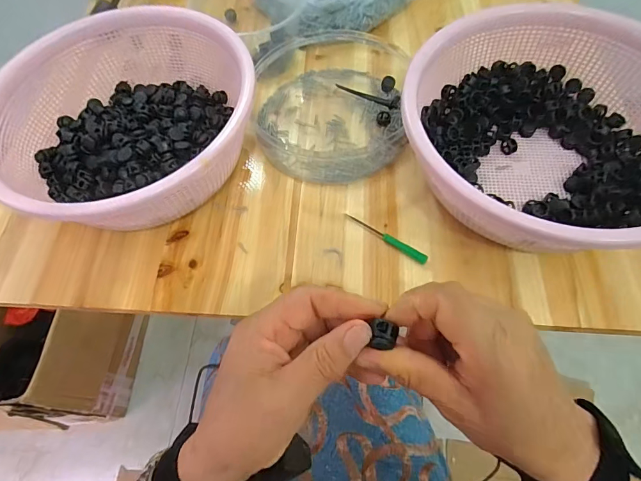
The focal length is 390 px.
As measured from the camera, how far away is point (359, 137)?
1.558 feet

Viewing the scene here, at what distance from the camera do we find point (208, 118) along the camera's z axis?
461 millimetres

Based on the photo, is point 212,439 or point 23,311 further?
point 23,311

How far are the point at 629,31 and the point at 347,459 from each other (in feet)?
1.84

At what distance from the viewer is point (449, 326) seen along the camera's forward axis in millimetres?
195

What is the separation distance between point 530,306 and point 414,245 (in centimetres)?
12.1

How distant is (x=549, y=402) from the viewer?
19.1cm

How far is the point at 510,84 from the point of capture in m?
0.46

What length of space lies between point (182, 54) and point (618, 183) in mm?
576

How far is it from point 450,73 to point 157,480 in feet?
1.53

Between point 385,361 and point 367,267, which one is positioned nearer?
point 385,361

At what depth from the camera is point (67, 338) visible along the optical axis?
0.82 metres

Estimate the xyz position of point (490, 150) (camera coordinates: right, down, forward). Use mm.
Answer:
(195, -103, 449)

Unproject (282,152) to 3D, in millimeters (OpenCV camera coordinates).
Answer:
(-46, -106, 475)

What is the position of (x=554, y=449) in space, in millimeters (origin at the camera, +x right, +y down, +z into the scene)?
(119, 106, 199)

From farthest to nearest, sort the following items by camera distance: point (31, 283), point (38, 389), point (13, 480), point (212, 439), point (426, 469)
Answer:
point (13, 480)
point (38, 389)
point (426, 469)
point (31, 283)
point (212, 439)

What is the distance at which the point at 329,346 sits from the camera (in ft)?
0.70

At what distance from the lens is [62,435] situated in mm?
1066

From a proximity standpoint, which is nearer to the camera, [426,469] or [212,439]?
[212,439]

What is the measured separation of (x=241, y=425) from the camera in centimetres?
20.2

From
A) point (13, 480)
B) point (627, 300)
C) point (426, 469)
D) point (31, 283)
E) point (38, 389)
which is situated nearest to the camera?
point (627, 300)

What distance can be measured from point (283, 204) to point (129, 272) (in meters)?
0.18

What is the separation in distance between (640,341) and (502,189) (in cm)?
104.5
